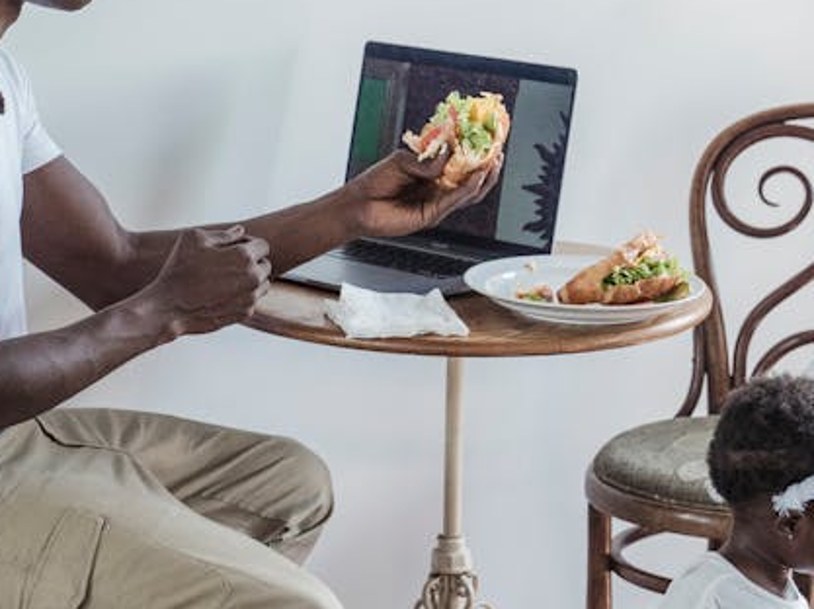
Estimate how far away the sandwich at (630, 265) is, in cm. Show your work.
Edge pixels: (561, 303), (660, 243)
Real span ≈ 13.2 cm
Apparent span = √((660 - 561)² + (303 - 243)²) = 116 px
Focal length ≈ 2090 px
Depth = focal length · real span / apparent span = 2090 · 13.2 / 116 = 237.8 cm
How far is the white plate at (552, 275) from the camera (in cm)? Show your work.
Edge pixels: (476, 295), (693, 285)
Real span ≈ 25.4 cm
Apparent span = √((693 - 476)² + (295 - 285)²) = 217 px
Depth = focal length · real span / apparent span = 2090 · 25.4 / 217 = 244.6 cm
